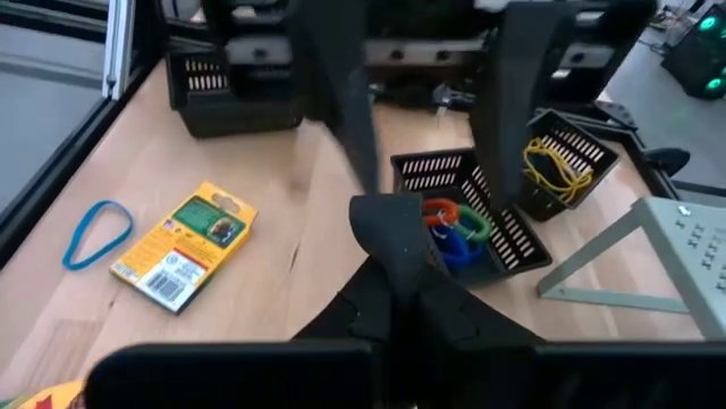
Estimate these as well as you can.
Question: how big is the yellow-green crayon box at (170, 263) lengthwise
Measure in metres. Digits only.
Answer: 0.112

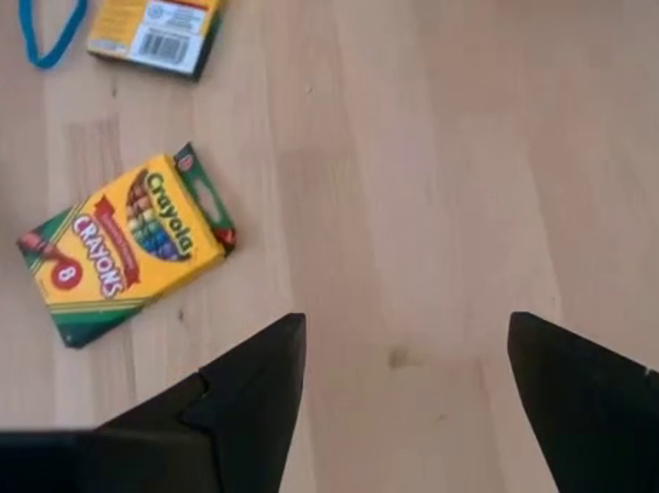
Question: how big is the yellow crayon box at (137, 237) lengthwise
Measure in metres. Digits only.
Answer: 0.109

